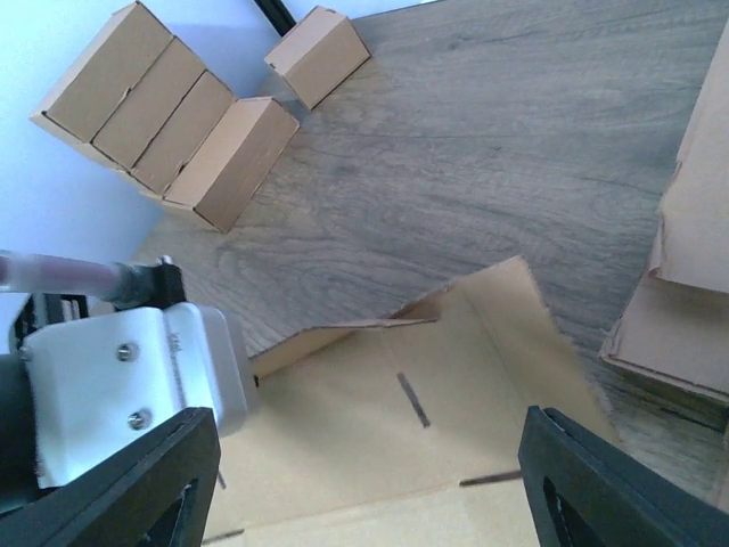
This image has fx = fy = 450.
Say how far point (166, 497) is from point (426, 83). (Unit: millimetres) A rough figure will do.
The distance separating point (166, 497) and point (426, 83) is roughly 502 millimeters.

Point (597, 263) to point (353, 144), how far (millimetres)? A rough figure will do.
The distance from point (597, 263) to point (353, 144) is 312 millimeters.

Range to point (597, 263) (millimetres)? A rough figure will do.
From the viewpoint of this photo, point (597, 263) is 290 millimeters away.

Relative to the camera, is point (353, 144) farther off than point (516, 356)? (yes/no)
yes

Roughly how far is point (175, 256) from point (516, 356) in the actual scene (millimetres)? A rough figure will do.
As the crow flies, point (175, 256) to point (516, 356) is 517 millimeters.

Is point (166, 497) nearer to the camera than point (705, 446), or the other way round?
Measured from the camera, the closer of point (705, 446) and point (166, 497) is point (166, 497).

